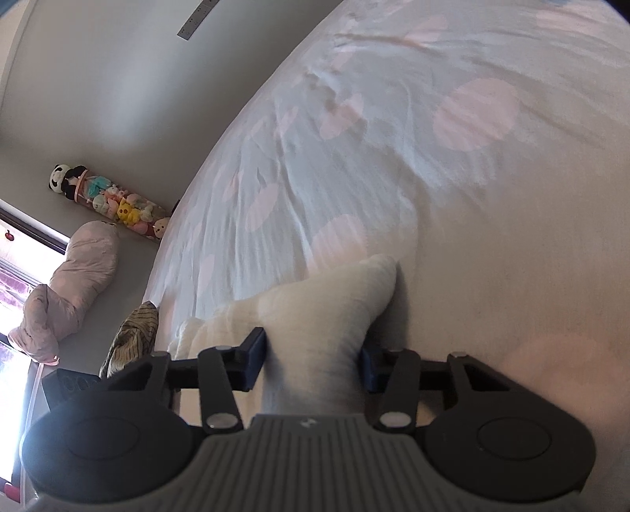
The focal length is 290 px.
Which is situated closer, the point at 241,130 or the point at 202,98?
the point at 241,130

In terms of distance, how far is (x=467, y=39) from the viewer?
0.182m

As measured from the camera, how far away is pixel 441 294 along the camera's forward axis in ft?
0.443

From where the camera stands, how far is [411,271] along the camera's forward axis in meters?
0.155

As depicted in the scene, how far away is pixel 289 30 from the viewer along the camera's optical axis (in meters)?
1.360

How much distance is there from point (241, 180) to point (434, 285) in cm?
42.3

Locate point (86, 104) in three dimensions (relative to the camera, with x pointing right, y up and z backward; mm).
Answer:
(-1570, 1121, -1382)

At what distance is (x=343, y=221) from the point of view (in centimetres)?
22.2

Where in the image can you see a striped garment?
(134, 335)

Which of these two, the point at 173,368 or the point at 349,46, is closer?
the point at 173,368

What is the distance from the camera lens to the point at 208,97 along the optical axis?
62.85 inches

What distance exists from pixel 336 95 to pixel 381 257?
28.4 cm

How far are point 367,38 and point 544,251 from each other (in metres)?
0.426

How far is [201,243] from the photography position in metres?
0.521

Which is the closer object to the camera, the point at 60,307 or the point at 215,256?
the point at 215,256

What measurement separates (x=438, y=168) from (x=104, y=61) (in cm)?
218.7

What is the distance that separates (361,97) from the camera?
0.938ft

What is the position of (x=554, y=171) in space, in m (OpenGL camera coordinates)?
(0.119, 0.046, -0.102)
